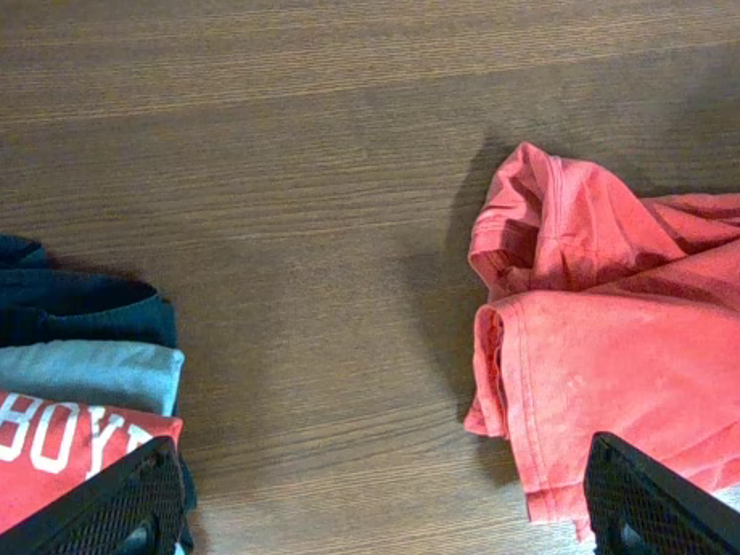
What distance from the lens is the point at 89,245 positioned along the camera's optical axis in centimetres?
38.1

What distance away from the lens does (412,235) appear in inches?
15.27

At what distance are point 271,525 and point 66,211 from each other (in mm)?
270

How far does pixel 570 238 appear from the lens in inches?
14.39

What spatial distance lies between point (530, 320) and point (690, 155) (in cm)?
20.2

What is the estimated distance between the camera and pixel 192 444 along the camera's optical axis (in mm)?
379

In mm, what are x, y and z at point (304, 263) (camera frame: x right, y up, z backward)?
(-47, 11, -385)

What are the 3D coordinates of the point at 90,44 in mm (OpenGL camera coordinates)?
(-204, 170, -385)

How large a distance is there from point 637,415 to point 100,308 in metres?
0.374

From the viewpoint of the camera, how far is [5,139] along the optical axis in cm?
38.2

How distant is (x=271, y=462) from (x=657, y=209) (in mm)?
342

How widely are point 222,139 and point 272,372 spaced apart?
174 mm

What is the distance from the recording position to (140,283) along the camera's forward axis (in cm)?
36.5

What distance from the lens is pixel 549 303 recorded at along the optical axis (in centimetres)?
33.3

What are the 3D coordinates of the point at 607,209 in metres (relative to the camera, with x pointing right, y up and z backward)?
(0.174, 0.049, -0.376)

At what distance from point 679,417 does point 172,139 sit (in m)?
0.415

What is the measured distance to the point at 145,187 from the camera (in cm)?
38.3

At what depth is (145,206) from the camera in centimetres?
38.3
